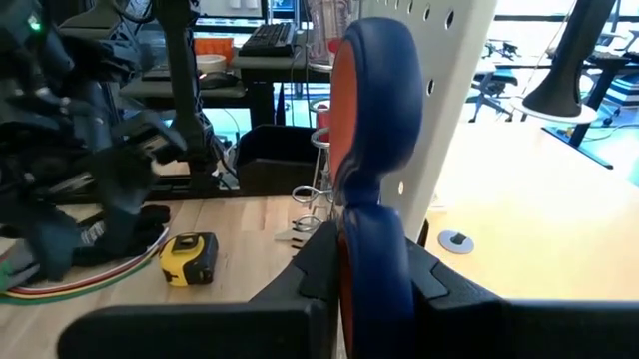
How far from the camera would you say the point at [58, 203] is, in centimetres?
Maybe 28.3 centimetres.
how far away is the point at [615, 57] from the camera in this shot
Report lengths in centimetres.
Somewhere near 202.1 centimetres.
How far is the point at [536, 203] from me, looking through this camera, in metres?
The point at [536, 203] sits about 0.759 metres away.
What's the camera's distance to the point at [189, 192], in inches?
26.4 inches, roughly.
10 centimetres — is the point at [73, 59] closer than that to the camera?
Nope.
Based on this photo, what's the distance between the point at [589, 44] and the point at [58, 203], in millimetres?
About 1896 millimetres, straight-line.
